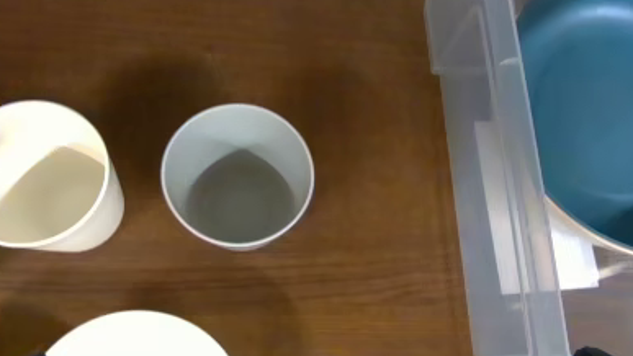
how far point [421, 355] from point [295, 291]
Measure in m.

0.091 m

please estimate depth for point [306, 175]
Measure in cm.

28.3 cm

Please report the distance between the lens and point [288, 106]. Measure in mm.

379 mm

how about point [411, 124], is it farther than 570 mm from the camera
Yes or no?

no

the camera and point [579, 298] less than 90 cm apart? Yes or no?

yes

